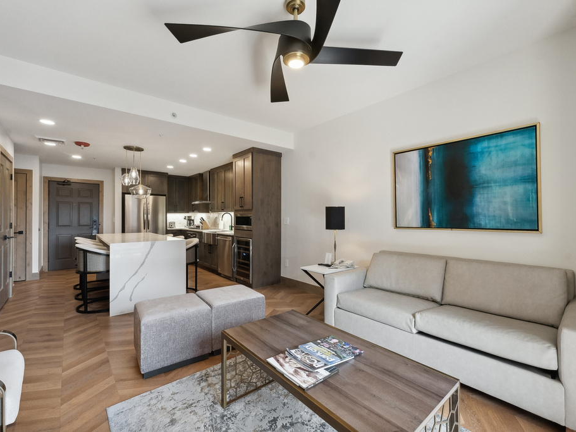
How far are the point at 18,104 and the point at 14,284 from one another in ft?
11.8

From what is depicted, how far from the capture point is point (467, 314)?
6.81 feet

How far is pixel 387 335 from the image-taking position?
231 centimetres

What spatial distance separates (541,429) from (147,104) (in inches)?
169

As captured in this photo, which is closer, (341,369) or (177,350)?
(341,369)

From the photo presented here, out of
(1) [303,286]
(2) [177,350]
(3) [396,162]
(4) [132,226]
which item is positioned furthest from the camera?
(4) [132,226]

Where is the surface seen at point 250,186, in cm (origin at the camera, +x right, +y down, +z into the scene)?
(-64, -51, 467)

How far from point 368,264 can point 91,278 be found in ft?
16.6

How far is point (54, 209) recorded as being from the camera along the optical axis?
244 inches

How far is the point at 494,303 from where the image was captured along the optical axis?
2135mm

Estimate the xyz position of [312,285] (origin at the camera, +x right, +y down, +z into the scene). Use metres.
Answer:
(0.39, 1.09, 4.26)

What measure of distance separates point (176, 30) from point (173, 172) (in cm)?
612

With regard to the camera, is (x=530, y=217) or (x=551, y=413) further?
(x=530, y=217)

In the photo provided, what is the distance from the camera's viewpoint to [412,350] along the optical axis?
2150mm

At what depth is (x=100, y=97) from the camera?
2870mm

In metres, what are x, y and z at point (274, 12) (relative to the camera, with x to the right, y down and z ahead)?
(-0.09, -1.42, 1.90)

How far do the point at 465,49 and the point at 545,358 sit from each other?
7.83 ft

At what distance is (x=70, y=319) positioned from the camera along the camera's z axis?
10.4 feet

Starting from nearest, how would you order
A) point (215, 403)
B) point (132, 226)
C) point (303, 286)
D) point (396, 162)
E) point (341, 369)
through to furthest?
1. point (341, 369)
2. point (215, 403)
3. point (396, 162)
4. point (303, 286)
5. point (132, 226)

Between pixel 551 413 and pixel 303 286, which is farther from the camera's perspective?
pixel 303 286

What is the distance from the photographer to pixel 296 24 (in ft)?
5.33

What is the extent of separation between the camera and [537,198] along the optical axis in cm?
222

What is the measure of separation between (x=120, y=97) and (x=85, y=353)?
257 centimetres
